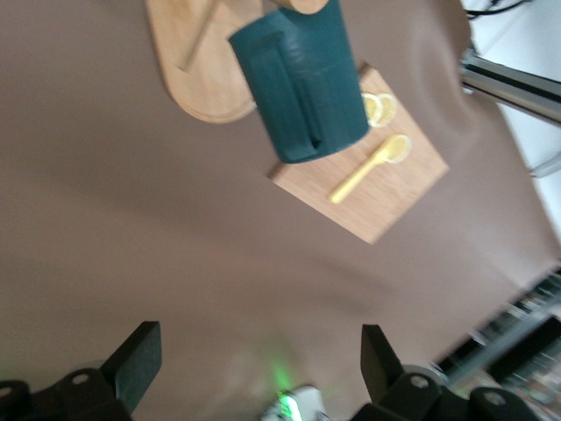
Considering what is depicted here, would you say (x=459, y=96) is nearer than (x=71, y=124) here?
No

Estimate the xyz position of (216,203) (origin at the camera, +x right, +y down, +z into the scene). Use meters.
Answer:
(-0.113, -0.017, 0.572)

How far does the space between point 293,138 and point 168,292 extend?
522mm

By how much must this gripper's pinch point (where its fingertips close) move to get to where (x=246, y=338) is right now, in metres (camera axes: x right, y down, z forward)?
(-0.081, 0.250, 0.685)

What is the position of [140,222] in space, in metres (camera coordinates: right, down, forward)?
(-0.227, 0.013, 0.538)

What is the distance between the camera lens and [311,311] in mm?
888

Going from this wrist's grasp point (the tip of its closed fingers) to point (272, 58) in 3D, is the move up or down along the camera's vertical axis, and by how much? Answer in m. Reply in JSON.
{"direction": "up", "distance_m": 0.154}

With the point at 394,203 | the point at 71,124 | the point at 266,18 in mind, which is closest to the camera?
the point at 266,18

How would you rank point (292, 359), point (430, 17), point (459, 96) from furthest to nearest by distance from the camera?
point (292, 359), point (459, 96), point (430, 17)

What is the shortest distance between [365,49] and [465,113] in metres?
0.29

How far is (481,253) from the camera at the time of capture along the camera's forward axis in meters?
1.08

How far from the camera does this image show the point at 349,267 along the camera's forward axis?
83.4 centimetres

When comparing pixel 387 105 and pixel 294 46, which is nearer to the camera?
pixel 294 46

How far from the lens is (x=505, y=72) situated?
1.790ft

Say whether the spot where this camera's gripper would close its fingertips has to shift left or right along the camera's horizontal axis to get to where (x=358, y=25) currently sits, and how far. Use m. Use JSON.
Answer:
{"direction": "right", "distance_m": 0.118}

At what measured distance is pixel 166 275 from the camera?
0.62 m

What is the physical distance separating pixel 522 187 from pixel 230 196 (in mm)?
828

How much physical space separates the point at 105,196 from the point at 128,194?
31mm

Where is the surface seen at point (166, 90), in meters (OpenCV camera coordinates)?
(-0.152, -0.160, 0.438)

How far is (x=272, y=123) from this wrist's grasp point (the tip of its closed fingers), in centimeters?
13.7

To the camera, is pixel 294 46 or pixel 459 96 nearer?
pixel 294 46

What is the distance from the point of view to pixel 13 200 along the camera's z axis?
44.5 cm

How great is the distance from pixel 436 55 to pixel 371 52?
133 mm

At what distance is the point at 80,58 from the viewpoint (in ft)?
1.26

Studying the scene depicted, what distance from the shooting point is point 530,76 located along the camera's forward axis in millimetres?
514

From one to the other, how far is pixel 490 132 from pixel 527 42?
0.18 m

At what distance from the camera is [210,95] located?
0.46 meters
